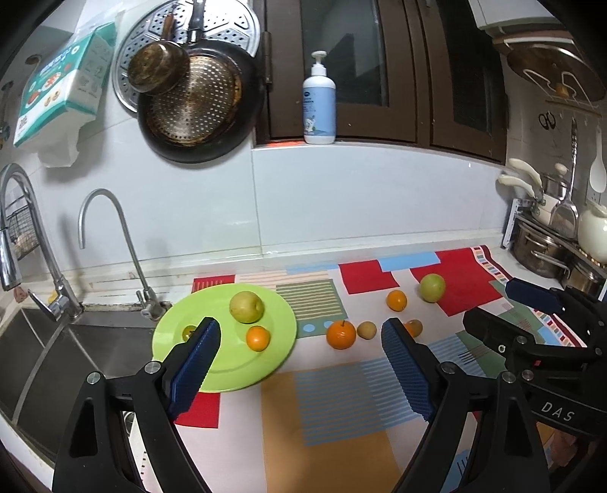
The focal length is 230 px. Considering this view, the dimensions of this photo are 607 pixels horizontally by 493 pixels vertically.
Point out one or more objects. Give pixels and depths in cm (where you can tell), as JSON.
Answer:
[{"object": "sink", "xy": [45, 352]}, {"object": "green plate", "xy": [227, 364], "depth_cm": 27.2}, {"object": "yellow-green pear", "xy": [246, 306], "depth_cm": 32.4}, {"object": "green apple", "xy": [432, 288], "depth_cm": 35.1}]

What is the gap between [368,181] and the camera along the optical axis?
42.1 cm

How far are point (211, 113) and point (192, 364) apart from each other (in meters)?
0.347

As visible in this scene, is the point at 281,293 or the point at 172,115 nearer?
the point at 172,115

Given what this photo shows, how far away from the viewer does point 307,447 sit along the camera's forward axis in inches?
7.00

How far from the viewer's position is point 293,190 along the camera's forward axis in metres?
0.411

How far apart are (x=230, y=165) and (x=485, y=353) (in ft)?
1.696

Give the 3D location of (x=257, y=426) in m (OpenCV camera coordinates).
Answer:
(-0.046, 0.182, 0.200)

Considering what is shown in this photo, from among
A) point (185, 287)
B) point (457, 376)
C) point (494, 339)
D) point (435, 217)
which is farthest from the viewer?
point (435, 217)

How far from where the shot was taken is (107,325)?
1.135 feet

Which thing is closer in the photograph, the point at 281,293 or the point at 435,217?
the point at 281,293

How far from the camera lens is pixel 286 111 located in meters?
0.397

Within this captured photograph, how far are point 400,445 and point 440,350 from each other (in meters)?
0.157

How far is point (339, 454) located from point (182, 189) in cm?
46.0

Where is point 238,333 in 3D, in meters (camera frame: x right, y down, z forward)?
(-0.093, 0.111, 0.323)

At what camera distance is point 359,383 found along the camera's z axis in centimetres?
24.6

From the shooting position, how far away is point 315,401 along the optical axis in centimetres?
23.0

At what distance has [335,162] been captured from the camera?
39.5cm
